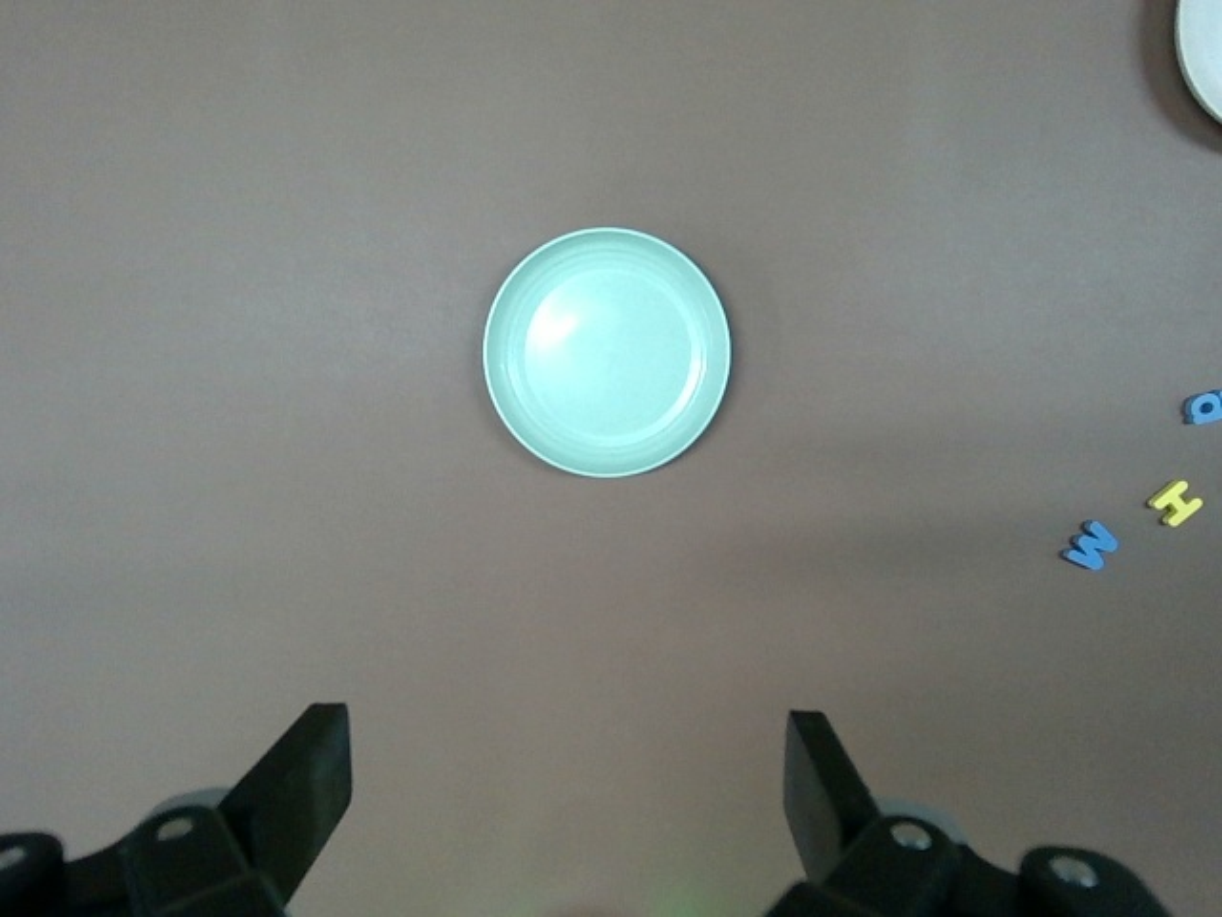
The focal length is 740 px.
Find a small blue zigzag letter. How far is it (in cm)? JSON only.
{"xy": [1096, 543], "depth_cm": 63.3}
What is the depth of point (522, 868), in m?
0.694
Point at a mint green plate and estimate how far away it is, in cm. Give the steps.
Position in the image: (608, 333)
Edge pixels: (519, 265), (693, 439)
Size in the image = sqrt((693 - 519)^2 + (439 - 265)^2) = 246 px
Physical size ≈ 19.9 cm
Depth = focal length * physical size / size in the image = 740 * 19.9 / 246 = 59.9 cm
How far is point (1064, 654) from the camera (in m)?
0.652
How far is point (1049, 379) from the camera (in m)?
0.617
